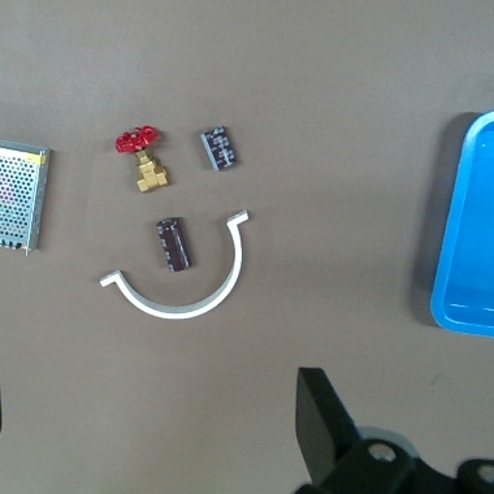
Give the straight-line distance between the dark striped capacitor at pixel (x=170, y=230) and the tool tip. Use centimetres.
~45 centimetres
